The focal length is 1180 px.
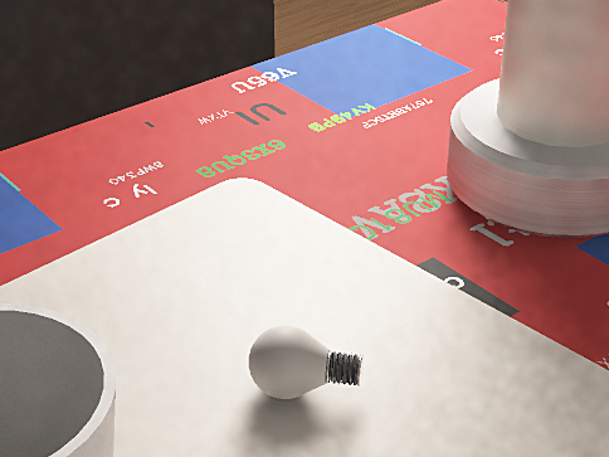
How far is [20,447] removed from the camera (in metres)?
0.335

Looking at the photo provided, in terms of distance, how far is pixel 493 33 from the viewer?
2.264ft

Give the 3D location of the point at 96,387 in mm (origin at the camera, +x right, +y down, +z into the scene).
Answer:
(-54, 41, 305)

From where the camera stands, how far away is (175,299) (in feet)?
1.548

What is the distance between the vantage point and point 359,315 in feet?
1.517

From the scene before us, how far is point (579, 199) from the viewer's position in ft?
1.622

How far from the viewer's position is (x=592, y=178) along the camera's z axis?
0.489m

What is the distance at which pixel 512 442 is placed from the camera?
402 millimetres

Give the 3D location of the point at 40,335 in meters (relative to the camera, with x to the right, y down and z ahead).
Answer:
(-0.071, 0.029, 0.316)

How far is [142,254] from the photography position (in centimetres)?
49.8

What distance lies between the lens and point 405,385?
1.400 ft
